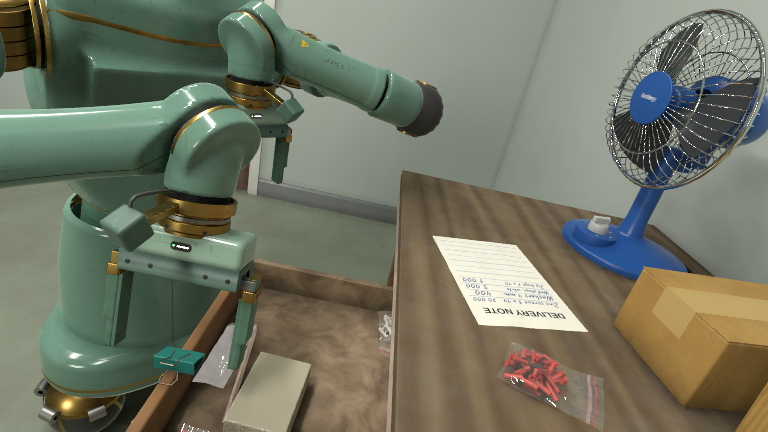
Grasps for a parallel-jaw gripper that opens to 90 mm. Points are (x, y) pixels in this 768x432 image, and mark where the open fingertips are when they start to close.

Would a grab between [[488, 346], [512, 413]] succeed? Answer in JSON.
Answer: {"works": false, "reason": "slips"}

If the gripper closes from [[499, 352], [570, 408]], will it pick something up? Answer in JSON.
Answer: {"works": true}

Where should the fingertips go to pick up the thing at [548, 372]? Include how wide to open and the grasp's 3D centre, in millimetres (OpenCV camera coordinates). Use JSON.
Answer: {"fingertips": [[521, 398], [541, 361]], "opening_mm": 67, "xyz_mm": [148, 162, 431]}

